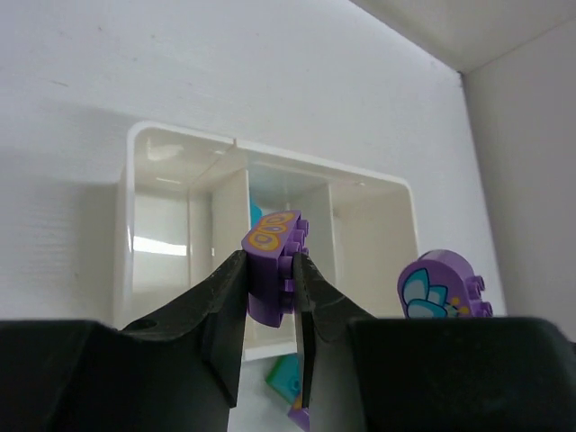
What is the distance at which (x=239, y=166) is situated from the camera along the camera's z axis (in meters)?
0.27

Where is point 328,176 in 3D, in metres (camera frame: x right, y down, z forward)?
(0.033, -0.038, 0.305)

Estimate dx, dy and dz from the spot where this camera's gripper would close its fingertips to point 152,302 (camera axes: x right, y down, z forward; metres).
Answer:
(-0.100, 0.047, 0.121)

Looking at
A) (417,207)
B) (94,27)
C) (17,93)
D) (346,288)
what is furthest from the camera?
(417,207)

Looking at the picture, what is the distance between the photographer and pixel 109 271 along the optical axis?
25.8cm

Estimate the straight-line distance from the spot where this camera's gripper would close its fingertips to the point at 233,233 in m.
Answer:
0.13

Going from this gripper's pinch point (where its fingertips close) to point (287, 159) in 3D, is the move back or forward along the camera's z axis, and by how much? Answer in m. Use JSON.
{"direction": "forward", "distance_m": 0.116}

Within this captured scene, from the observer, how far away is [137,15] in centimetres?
31.5

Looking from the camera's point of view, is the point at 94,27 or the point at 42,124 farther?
the point at 94,27

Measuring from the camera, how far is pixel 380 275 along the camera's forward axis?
367 millimetres

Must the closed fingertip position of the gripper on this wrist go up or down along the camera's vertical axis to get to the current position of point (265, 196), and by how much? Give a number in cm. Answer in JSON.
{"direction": "up", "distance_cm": 3.9}

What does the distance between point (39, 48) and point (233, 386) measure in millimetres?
292

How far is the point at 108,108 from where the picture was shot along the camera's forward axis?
0.927 ft

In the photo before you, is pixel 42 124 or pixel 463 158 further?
pixel 463 158

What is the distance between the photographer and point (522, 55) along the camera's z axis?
0.68m

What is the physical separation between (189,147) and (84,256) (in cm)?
11.1

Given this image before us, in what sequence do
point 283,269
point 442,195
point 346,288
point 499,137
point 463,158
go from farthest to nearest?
1. point 499,137
2. point 463,158
3. point 442,195
4. point 346,288
5. point 283,269

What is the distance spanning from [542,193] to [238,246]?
623mm

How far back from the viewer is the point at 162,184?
0.932 feet

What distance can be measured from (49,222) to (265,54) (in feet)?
0.94

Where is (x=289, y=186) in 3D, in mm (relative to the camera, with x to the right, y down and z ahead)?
(-1, -31, 319)

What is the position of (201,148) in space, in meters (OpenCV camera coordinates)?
(-0.060, -0.049, 0.239)

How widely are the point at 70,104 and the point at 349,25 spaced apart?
41.3 cm

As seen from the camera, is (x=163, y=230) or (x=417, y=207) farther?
(x=417, y=207)

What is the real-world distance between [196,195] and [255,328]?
12.9 centimetres

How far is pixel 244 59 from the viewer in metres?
0.38

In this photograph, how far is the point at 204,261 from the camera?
30.1 centimetres
